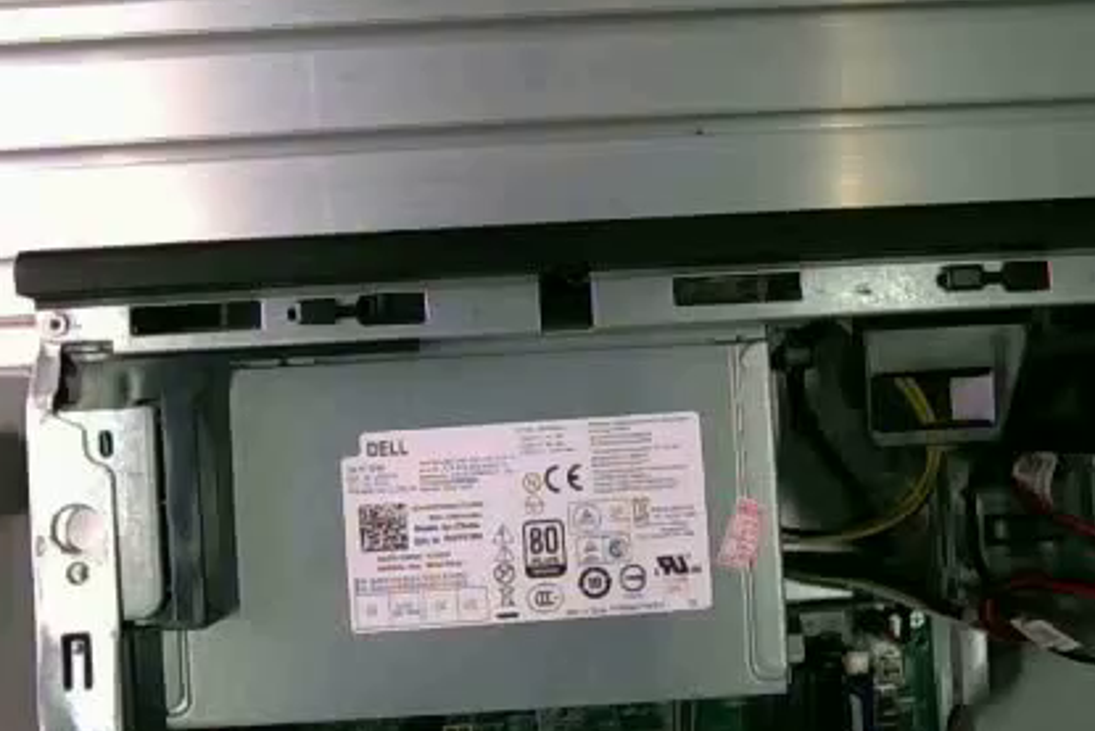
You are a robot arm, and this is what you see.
How long do you think the power supply at <481, 550> is in centimeters?
About 11.4 cm, I think.
How wide must the gripper open to fit around the power supply at <481, 550> in centimeters?
roughly 7.5 cm
